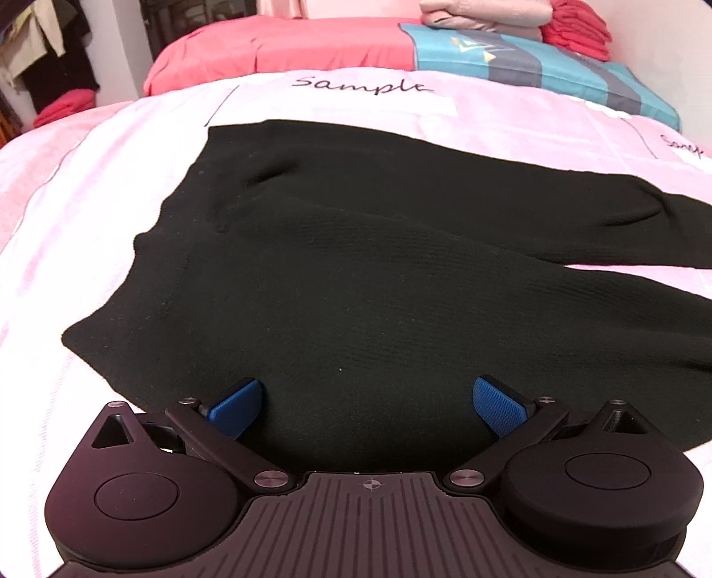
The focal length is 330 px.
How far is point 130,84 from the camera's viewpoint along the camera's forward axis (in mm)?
1115

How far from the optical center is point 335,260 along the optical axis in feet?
0.622

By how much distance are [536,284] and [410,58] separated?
2.593ft

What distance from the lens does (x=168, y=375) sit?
0.147 meters

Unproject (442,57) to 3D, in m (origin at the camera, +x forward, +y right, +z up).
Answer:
(0.667, 0.186, 0.625)

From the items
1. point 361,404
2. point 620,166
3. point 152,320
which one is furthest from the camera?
point 620,166

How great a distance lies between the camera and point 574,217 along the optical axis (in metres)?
0.224

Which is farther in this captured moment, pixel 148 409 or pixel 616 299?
pixel 616 299

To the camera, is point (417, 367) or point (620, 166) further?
point (620, 166)

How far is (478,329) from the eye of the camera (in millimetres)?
158

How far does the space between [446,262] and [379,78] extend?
327mm

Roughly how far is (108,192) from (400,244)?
29.8 centimetres

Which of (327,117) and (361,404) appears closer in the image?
(361,404)

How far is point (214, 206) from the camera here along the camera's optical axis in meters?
0.224

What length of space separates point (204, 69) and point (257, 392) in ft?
3.075

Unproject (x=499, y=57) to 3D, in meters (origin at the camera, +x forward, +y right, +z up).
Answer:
(0.659, 0.347, 0.652)

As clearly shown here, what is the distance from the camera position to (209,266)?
0.617 feet

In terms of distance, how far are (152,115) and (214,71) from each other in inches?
20.57

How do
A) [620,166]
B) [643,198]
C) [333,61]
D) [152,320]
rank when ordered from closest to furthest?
[152,320], [643,198], [620,166], [333,61]

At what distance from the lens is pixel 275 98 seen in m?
0.324

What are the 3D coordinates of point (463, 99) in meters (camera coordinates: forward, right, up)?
(0.339, 0.115, 0.246)

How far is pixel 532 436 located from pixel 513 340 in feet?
0.278

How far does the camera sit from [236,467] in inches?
2.57
